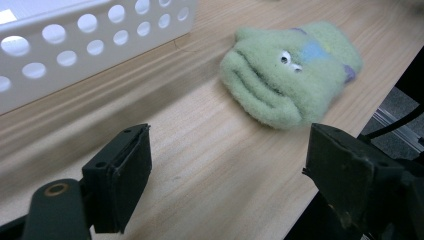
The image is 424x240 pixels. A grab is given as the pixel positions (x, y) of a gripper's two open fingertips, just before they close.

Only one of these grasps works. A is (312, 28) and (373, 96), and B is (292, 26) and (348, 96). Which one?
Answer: B

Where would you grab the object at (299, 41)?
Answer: [[223, 52], [327, 120]]

